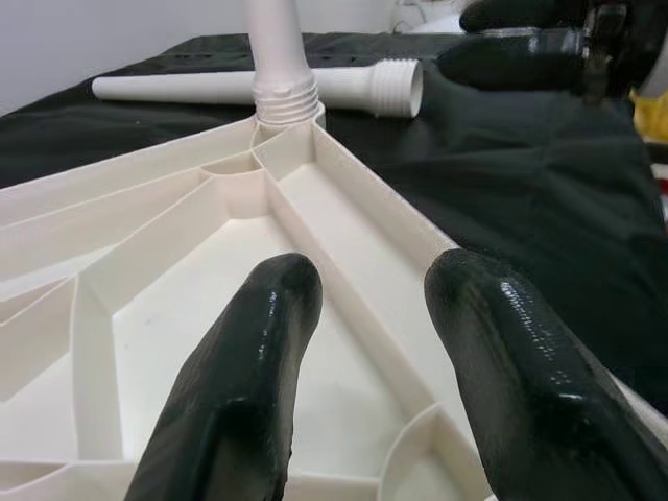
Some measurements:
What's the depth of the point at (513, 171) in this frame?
286 millimeters

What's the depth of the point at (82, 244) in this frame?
234 millimeters

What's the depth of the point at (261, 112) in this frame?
296 millimeters

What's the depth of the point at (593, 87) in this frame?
201 millimeters

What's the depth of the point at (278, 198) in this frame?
250 millimeters

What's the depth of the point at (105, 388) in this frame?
161 millimeters

